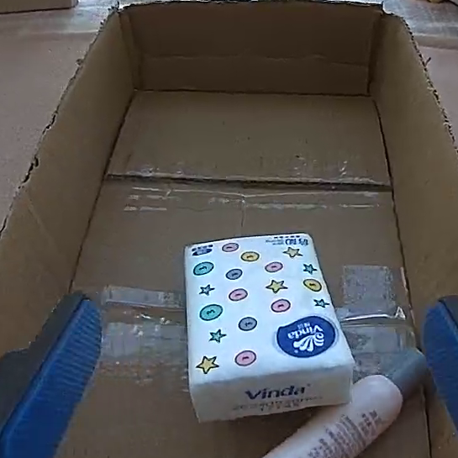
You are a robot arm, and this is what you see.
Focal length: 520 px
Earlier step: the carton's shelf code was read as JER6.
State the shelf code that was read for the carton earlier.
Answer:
The carton's shelf code was JER6.
Can the hand, opened 4 centimetres, get around the tissue pack at (266, 330)? Reply YES or NO.
Answer:
NO.
In terms of distance to the camera, which is greater: the small pale bottle at (334, 439) or the cardboard box at (453, 172)?
Answer:
cardboard box
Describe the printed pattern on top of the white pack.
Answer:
colourful buttons and stars
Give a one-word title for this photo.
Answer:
Unpacking
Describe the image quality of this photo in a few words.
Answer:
slightly soft, low resolution
